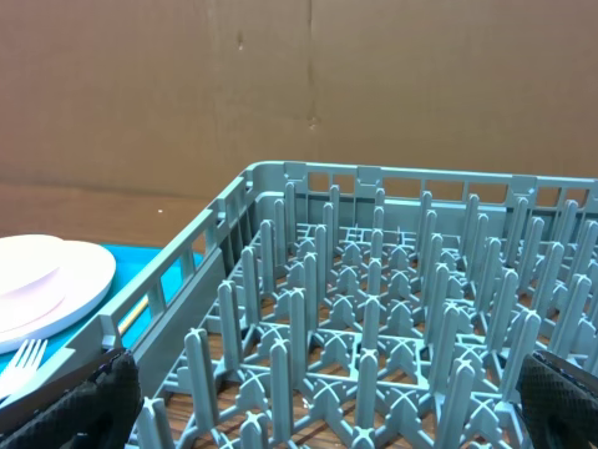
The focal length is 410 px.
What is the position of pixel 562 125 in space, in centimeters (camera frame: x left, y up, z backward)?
(-34.7, 13.1, -50.4)

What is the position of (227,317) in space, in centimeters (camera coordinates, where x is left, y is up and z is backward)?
(5.2, -6.8, -30.3)

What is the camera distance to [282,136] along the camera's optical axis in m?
0.608

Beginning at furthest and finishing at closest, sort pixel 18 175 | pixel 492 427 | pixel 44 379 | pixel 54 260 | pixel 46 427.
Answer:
1. pixel 18 175
2. pixel 54 260
3. pixel 492 427
4. pixel 44 379
5. pixel 46 427

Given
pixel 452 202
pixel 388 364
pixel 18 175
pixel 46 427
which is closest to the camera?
pixel 46 427

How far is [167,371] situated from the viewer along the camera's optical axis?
1.020ft

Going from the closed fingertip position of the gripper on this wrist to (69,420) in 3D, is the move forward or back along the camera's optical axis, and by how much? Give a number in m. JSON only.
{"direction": "back", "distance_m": 0.021}

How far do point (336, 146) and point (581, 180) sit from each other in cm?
31.6

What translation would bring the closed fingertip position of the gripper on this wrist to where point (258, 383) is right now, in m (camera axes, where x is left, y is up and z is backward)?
(0.034, -0.076, -0.188)

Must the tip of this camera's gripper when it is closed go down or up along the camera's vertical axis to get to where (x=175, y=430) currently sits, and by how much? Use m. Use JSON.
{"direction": "down", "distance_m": 0.107}

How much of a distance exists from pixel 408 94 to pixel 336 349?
36.8cm

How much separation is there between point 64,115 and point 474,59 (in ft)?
2.086

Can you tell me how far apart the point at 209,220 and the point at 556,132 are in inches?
18.01

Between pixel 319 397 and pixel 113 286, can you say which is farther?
pixel 113 286

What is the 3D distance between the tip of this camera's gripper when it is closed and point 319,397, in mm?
202

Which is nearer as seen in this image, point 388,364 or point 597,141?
point 388,364

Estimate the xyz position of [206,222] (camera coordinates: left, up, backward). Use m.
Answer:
(0.084, 0.002, -0.377)

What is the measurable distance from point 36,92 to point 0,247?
360 mm

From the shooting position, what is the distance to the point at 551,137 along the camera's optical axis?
51.3 centimetres

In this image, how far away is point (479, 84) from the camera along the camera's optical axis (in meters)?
0.511

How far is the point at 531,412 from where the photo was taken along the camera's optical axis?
0.283 ft

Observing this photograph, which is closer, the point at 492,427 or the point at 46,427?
the point at 46,427

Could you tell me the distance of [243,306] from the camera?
0.384 metres

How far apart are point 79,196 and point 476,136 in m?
0.638

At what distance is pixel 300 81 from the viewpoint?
1.869 ft

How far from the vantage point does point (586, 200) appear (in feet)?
1.474

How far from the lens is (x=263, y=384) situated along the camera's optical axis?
289mm
